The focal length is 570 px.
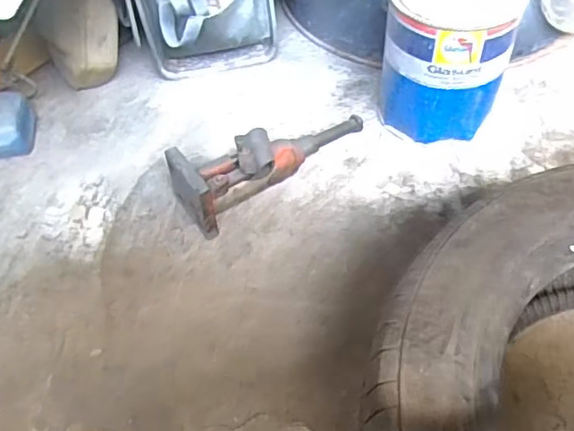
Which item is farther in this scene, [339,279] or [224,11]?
[224,11]

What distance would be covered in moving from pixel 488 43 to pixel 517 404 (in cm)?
41.1

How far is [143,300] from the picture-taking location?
2.246 ft

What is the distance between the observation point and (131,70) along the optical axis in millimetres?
956

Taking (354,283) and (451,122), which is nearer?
(354,283)

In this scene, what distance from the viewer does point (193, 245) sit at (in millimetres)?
733

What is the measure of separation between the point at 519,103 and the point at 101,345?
27.09 inches

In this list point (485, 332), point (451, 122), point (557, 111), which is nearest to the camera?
point (485, 332)

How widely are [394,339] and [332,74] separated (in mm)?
602

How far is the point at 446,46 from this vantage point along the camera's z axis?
26.63 inches

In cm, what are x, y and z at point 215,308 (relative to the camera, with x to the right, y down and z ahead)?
(-8.3, 10.9, 66.6)

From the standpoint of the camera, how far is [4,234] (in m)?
0.758

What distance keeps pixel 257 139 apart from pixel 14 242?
34.6 cm

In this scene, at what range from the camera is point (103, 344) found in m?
0.646

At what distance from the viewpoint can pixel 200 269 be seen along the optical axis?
70.8 cm

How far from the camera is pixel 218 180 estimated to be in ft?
2.267

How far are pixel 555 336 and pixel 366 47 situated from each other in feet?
1.747

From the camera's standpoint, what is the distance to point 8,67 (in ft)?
2.716

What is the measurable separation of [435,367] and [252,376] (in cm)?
24.9

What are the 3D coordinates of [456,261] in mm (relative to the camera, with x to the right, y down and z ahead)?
(142, 39, 476)

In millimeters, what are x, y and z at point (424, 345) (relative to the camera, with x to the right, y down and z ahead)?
(104, 99, 431)

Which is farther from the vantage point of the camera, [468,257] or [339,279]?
[339,279]

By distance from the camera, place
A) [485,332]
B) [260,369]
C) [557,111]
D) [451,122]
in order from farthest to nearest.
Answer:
1. [557,111]
2. [451,122]
3. [260,369]
4. [485,332]
